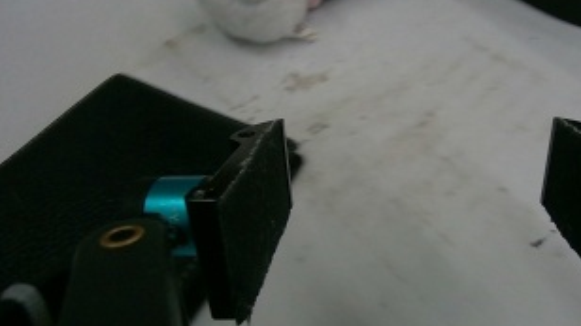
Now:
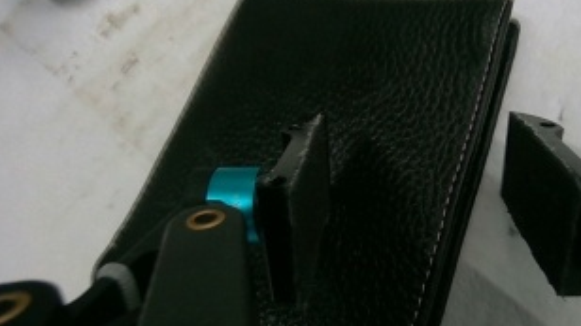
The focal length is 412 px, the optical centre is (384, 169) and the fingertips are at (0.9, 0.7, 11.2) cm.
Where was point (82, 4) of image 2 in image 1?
[263, 54]
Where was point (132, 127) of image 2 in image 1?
[324, 187]
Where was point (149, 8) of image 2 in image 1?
[339, 83]
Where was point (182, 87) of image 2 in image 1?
[378, 166]
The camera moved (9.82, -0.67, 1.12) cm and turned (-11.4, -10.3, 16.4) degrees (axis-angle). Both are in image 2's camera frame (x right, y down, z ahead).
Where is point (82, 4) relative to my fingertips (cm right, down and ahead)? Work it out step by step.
Same point in image 1: (263, 54)
Lens distortion: small
Without the rotation = (263, 54) rotated by (11.4, 10.3, -16.4) degrees = (294, -2)
Shift in x = 294 - 82 = 212 px
Pixels from centre = 294 - 384 = -90 px
Depth = (focal length × move right - pixels from centre × move ahead) / shift = (412 × 9.82 - (-90) × 1.12) / 212 = (4045.84 - (-100.8)) / 212 = 4146.64 / 212 = 19.6 cm
Right of the camera ≈ -14.6 cm
Down from the camera ≈ -7.9 cm
Offset = (right, down, depth) - fingertips = (-14.6, -7.9, 19.6) - (0.9, 0.7, 11.2) = (-15.5, -8.6, 8.4) cm
Would the fingertips close on that exact spot? no
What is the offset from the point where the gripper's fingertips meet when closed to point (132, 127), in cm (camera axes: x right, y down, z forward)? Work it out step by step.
Same point in image 1: (324, 187)
Lens distortion: small
Without the rotation = (324, 187) rotated by (11.4, 10.3, -16.4) degrees = (393, 111)
Shift in x = 393 - 132 = 261 px
Pixels from centre = 393 - 384 = 9 px
Depth = (focal length × move right - pixels from centre × move ahead) / shift = (412 × 9.82 - 9 × 1.12) / 261 = (4045.84 - 10.08) / 261 = 4035.76 / 261 = 15.5 cm
Right of the camera = (x - centre x) × depth / focal length = (132 - 384) × 15.5 / 412 = -9.5 cm
Down from the camera = (y - centre y) × depth / focal length = (127 - 169) × 15.5 / 412 = -1.6 cm
Offset = (right, down, depth) - fingertips = (-9.5, -1.6, 15.5) - (0.9, 0.7, 11.2) = (-10.4, -2.3, 4.3) cm
Would the fingertips close on that exact spot? no
